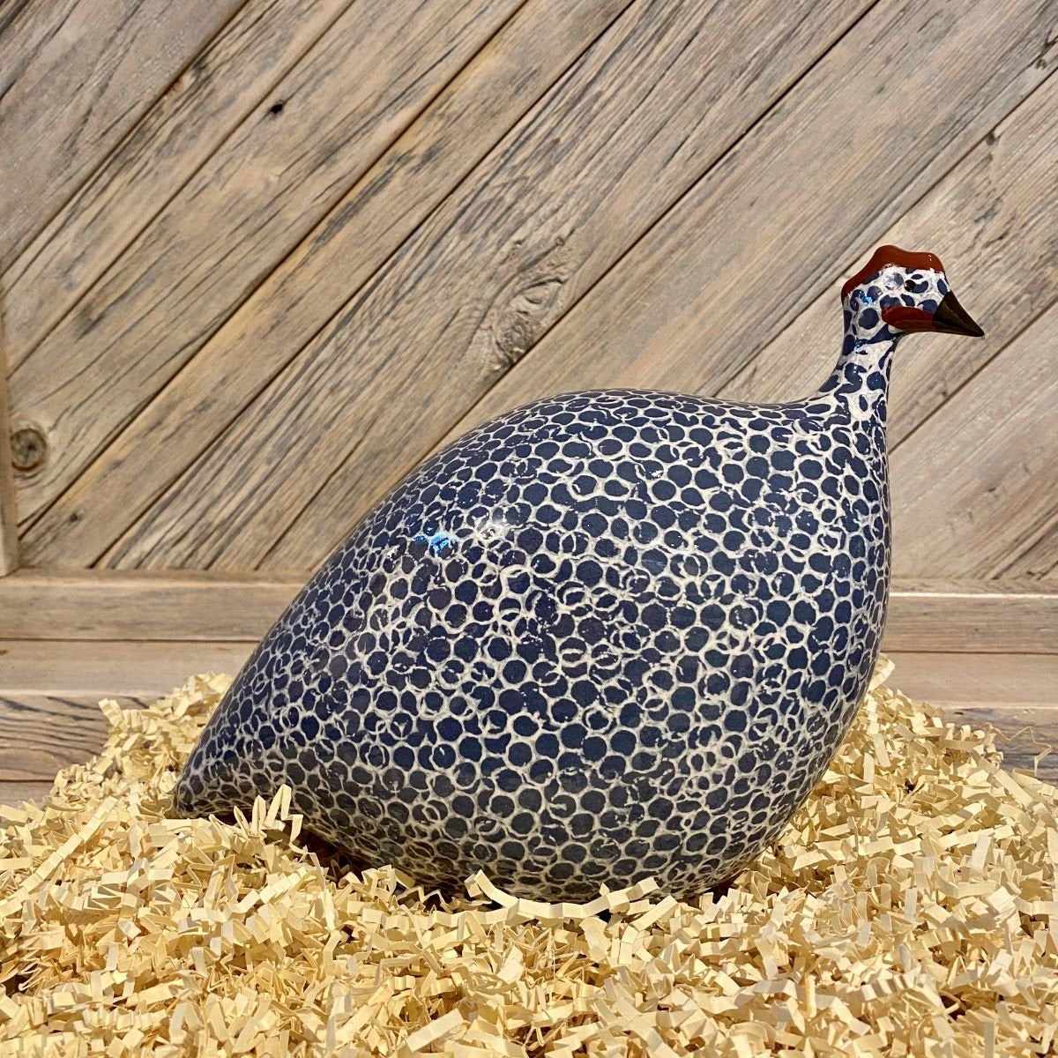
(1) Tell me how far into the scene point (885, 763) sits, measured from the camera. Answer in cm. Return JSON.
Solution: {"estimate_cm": 56.4}
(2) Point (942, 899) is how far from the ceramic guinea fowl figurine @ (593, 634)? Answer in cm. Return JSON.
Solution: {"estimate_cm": 13.7}
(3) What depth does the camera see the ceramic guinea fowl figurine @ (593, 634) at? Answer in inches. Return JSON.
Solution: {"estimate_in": 18.2}
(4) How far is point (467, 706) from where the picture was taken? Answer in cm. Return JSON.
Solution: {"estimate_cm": 46.3}
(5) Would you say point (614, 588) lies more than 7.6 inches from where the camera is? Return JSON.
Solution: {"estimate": true}
